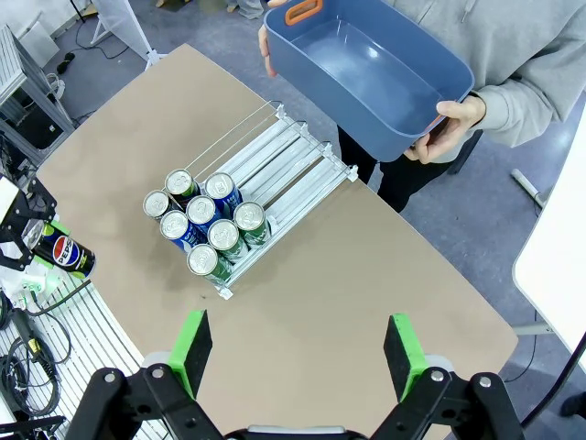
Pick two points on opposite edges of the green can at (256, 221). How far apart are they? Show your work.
True size ≈ 4.6 cm
Opposite edges: (240, 230), (265, 217)
Size in the image = √((265 - 240)² + (230 - 217)²) = 28 px
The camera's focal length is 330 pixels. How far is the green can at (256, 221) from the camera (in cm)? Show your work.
Depth = focal length · true size / size in the image = 330 · 4.6 / 28 = 54.2 cm
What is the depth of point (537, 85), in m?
0.398
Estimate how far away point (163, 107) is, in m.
0.780
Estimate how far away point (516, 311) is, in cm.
145.9
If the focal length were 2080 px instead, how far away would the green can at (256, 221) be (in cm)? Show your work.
Depth = focal length · true size / size in the image = 2080 · 4.6 / 28 = 341.7 cm
